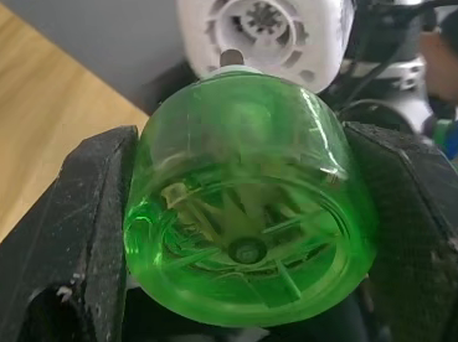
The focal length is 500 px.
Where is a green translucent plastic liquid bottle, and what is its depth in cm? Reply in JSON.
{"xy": [248, 222], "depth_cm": 8.5}
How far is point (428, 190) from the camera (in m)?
0.069
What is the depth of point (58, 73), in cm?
53.5
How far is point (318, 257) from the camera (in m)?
0.087
